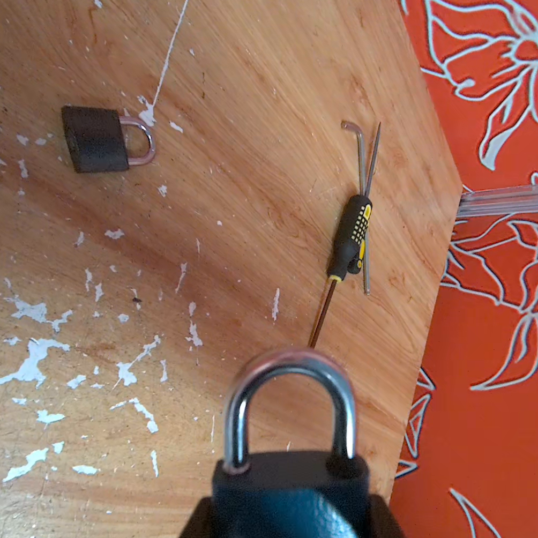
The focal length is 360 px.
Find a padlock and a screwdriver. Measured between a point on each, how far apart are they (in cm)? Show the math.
Padlock: at (291, 499), depth ≈ 8.0 cm
Screwdriver: at (348, 246), depth ≈ 39.0 cm
Difference across the image ≈ 12.2 cm
Depth difference = 39.0 − 8.0 = 31.0 cm
Straight-line distance = √(difference across the image² + depth difference²) = √(12.2² + 31.0²) = 33.3 cm
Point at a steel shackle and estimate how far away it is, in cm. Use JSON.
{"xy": [284, 360], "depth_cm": 8.2}
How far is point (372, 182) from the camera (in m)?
0.455
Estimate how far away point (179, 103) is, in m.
0.253
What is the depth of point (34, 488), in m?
0.205
